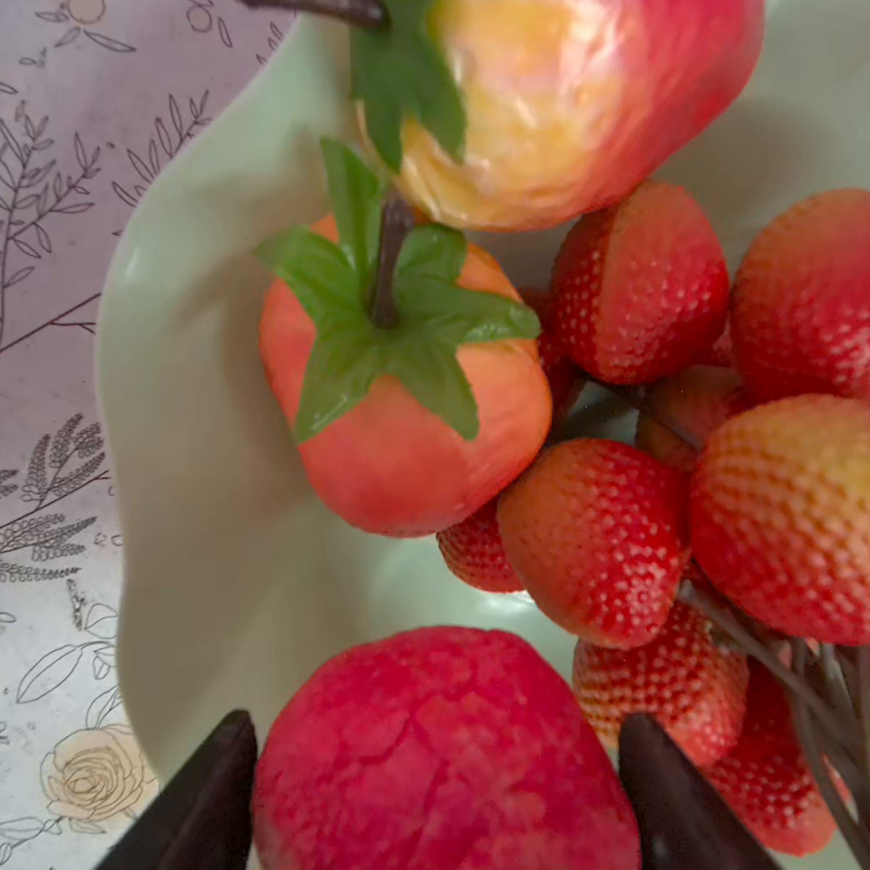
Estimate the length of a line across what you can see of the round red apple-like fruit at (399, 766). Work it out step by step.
Actual size: about 4.7 cm
Endpoints: (256, 766), (612, 766)
Size in pixels = 612 - 256 = 356 px
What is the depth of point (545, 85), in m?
0.075
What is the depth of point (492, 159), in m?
0.080
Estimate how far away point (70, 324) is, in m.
0.147
